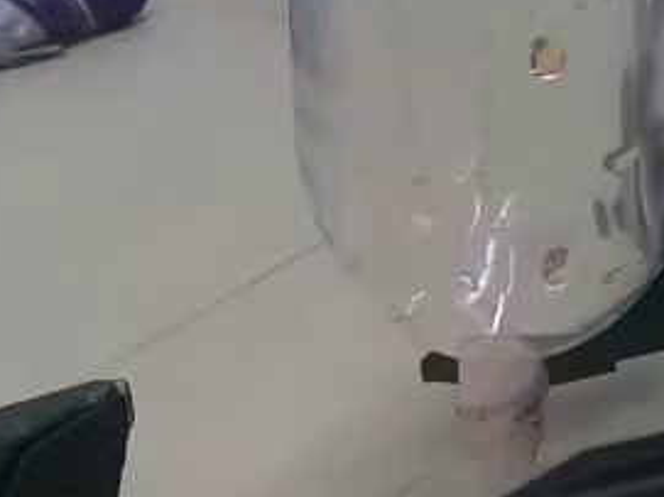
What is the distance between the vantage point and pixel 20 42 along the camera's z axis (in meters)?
0.550

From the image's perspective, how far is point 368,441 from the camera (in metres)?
0.277

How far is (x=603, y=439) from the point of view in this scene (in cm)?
26.2

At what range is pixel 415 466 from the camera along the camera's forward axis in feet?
0.872

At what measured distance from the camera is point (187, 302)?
13.72 inches

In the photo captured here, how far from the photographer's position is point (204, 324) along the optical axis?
336 mm

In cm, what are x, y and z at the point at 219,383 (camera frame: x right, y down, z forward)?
(-3.6, 4.3, 30.7)

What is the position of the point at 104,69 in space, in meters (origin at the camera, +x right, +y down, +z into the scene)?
(-0.124, -0.097, 0.545)

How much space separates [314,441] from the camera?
0.917 feet

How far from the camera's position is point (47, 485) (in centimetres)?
7.8

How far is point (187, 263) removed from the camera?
0.370 m
